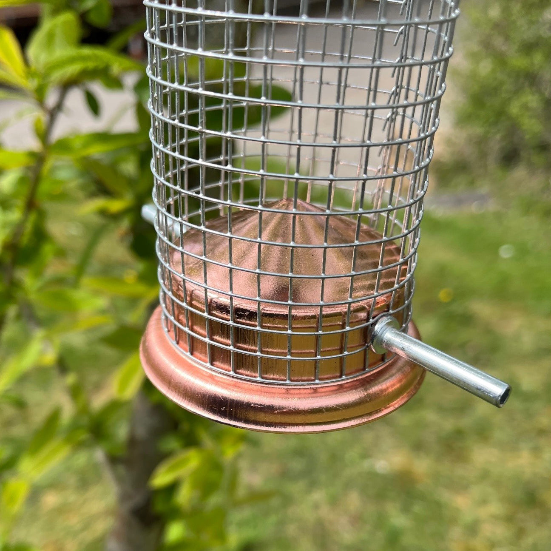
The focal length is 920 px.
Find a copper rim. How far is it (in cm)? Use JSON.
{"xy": [276, 396], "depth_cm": 22.2}
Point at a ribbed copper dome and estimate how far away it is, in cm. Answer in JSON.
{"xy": [280, 292], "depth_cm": 22.1}
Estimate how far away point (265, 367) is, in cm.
22.7
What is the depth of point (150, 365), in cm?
23.8
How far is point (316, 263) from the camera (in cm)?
22.3
